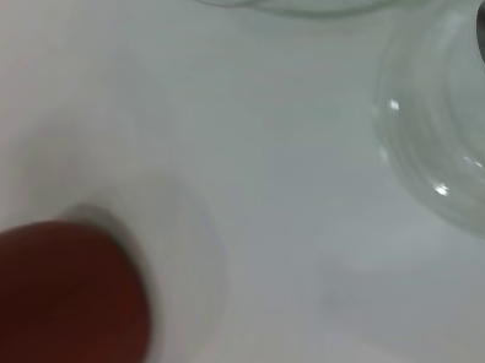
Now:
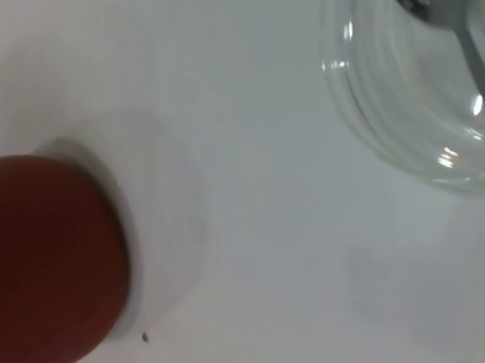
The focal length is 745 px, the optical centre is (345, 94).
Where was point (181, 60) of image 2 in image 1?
[208, 131]
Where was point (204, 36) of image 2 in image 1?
[232, 109]
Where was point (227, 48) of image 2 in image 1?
[255, 120]
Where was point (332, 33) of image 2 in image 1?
[356, 109]
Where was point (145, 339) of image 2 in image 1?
out of view
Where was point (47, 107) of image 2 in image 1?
[68, 173]
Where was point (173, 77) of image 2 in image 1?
[200, 146]
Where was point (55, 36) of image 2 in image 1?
[81, 106]
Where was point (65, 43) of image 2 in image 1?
[91, 113]
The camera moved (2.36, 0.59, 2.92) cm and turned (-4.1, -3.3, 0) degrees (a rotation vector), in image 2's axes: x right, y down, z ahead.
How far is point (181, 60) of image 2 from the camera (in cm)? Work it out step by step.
In image 1: (208, 131)
Lens distortion: small
Corrected for the turn = (208, 131) rotated by (4.1, 3.3, 0) degrees = (252, 78)
Disparity in x = 252 - 181 = 71 px
Pixels from centre = 252 - 345 = -93 px
Depth = (focal length * move right - pixels from centre * move ahead) / disparity = (745 * 2.36 - (-93) * 2.92) / 71 = (1758.2 - (-271.56)) / 71 = 2029.76 / 71 = 28.6 cm
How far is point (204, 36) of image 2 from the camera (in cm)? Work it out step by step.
In image 1: (232, 109)
Lens distortion: small
Corrected for the turn = (232, 109) rotated by (4.1, 3.3, 0) degrees = (275, 56)
Disparity in x = 275 - 204 = 71 px
Pixels from centre = 275 - 345 = -70 px
Depth = (focal length * move right - pixels from centre * move ahead) / disparity = (745 * 2.36 - (-70) * 2.92) / 71 = (1758.2 - (-204.4)) / 71 = 1962.6 / 71 = 27.6 cm
